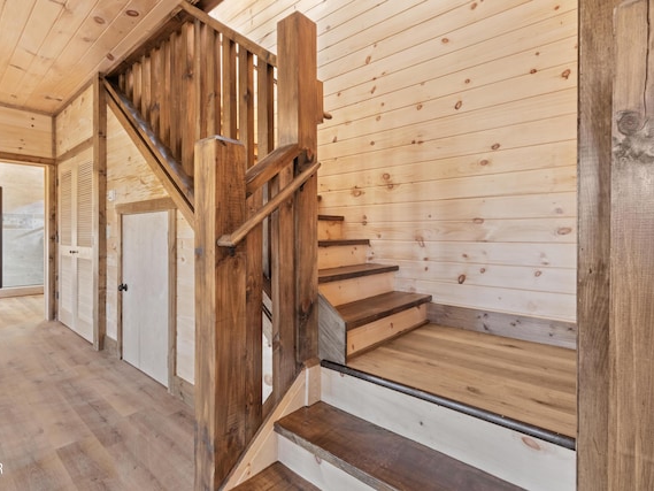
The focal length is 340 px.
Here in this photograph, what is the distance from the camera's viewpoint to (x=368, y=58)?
266 cm

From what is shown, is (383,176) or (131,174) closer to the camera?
(383,176)

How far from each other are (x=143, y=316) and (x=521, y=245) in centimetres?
302

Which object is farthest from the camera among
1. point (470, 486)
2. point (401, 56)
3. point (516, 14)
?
point (401, 56)

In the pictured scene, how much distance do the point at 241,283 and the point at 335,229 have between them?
5.10 feet

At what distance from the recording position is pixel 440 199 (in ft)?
7.51

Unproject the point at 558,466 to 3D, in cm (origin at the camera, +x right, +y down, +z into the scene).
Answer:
(70, 67, 104)

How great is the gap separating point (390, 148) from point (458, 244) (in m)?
0.87

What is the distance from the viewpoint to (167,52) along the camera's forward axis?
2383mm

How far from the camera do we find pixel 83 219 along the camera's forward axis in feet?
13.1

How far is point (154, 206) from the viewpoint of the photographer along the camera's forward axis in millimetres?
2827

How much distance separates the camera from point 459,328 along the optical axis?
2194 mm

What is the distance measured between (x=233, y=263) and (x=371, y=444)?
87cm

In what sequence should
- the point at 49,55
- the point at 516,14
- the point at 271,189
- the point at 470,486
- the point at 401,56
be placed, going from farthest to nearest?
the point at 49,55 > the point at 401,56 > the point at 516,14 > the point at 271,189 > the point at 470,486

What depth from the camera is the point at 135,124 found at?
2665mm

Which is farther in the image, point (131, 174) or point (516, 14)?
point (131, 174)

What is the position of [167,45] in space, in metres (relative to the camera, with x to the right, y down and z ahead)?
(-1.13, -1.42, 2.37)

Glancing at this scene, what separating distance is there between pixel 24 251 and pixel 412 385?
883cm

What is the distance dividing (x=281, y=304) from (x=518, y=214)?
146 centimetres

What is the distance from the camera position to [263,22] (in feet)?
11.2

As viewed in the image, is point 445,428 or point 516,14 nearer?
point 445,428

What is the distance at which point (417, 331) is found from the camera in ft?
6.94

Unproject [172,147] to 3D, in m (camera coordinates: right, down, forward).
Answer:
(-1.07, -0.67, 2.31)
